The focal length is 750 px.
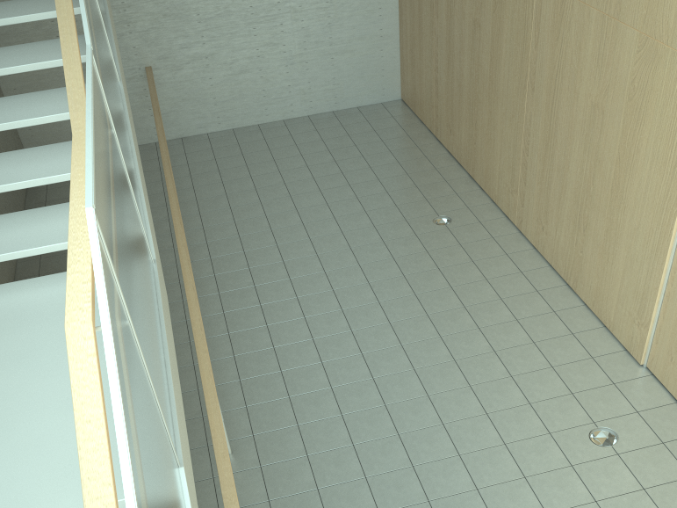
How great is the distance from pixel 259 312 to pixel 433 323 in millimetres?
1488

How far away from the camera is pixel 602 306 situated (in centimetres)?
585

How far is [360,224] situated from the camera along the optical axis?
7.64 meters

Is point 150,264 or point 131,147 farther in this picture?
point 131,147

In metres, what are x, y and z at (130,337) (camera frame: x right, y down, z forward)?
(-0.62, 0.24, 2.22)

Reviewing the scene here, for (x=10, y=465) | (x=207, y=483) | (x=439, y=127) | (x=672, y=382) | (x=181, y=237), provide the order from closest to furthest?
(x=10, y=465)
(x=207, y=483)
(x=672, y=382)
(x=181, y=237)
(x=439, y=127)

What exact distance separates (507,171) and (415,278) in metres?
1.46

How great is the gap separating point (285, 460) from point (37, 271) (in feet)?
12.3

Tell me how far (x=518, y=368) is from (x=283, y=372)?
1.78 metres

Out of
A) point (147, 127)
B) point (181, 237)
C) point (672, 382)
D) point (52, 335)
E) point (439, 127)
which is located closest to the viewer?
point (52, 335)

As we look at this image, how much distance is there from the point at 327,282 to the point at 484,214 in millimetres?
1836

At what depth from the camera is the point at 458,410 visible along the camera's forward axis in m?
5.16

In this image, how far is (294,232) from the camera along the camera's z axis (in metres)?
7.61

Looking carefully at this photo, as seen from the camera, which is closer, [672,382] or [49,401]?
[49,401]

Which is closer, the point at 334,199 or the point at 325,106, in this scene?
the point at 334,199

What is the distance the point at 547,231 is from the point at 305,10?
4.50m

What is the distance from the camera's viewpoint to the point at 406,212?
306 inches

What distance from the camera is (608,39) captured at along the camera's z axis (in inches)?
213

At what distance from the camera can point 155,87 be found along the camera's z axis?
963 cm

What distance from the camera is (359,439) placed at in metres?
4.99

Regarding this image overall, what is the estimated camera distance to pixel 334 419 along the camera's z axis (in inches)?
204

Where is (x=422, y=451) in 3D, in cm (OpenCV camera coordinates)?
(56, 129, 483)

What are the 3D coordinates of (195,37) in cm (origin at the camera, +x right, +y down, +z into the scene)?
(-164, -239, 951)
